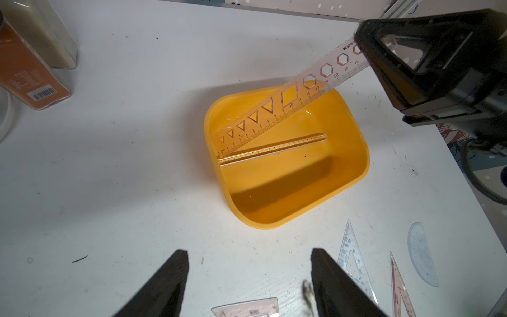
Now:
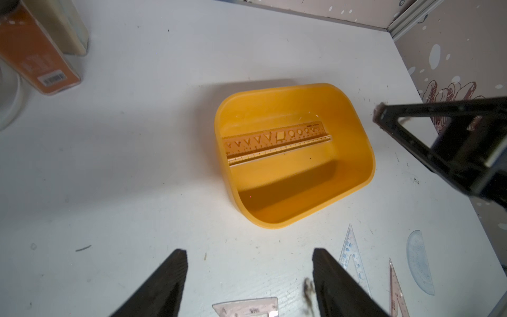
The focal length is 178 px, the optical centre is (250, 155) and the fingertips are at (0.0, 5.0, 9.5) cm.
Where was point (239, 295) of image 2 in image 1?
[239, 297]
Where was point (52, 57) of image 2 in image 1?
[40, 73]
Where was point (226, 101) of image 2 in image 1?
[215, 104]
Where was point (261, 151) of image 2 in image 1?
[254, 151]
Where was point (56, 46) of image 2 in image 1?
[43, 62]
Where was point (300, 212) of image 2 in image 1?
[296, 210]
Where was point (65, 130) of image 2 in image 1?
[58, 143]
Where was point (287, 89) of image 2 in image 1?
[278, 88]
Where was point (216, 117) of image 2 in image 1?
[205, 120]
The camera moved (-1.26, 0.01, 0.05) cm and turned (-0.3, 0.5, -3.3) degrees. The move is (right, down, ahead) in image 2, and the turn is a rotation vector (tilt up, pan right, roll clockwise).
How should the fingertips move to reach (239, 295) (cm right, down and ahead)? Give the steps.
In image 1: (239, 297)
Lens distortion: small, but non-square pixels can throw off triangulation
Depth by eye ~ 22.5 cm
Right of the camera ~ -1.4 cm
Down from the camera ~ 16.6 cm
From the fingertips = (right, down, depth) - fingertips = (-1.4, 16.6, 22.5) - (0.0, 5.0, 9.5) = (-1.4, 11.6, 13.0) cm
Between the fingers? no
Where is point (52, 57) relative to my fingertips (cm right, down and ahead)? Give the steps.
In image 1: (40, 73)
Lens distortion: small
Without the rotation = (40, 73) rotated by (0.3, -0.5, 3.3) degrees = (41, 59)
Disparity in x = 41 - 52 = -11 px
Pixels from centre = 41 - 250 = -209 px
Depth = (focal length * move right - pixels from centre * move ahead) / disparity = (178 * (-1.26) - (-209) * 0.05) / (-11) = (-224.28 - (-10.45)) / (-11) = -213.83 / (-11) = 19.4 cm
Right of the camera ~ -21.8 cm
Down from the camera ~ -9.9 cm
From the fingertips = (right, down, depth) - fingertips = (-21.8, -9.9, 19.4) - (0.0, 5.0, 9.5) = (-21.8, -14.9, 9.9) cm
Between the fingers? no
